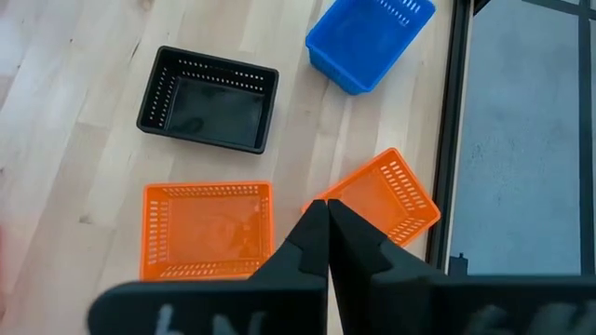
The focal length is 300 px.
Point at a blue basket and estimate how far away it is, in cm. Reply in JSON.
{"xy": [358, 38], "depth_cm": 46.9}
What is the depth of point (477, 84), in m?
1.394
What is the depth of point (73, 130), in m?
0.418
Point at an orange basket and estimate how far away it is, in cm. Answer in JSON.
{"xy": [208, 220], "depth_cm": 40.7}
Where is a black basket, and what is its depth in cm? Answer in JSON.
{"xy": [209, 93], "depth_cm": 44.2}
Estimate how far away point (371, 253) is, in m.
0.068
